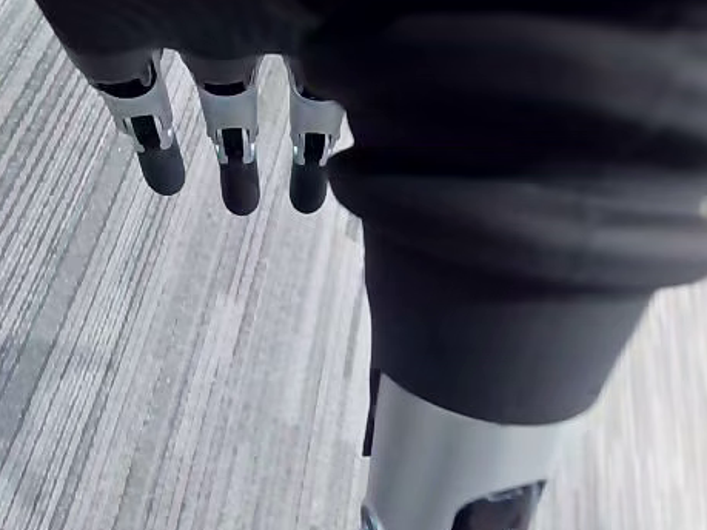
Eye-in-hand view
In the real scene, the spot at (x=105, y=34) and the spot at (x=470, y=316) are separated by 7.5 cm, point to point.
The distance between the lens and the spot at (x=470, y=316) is 6.6 cm.
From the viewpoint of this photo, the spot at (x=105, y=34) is 7.7 cm away.
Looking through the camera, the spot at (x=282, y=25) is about 6.9 cm away.
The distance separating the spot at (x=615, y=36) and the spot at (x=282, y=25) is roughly 4.4 cm.
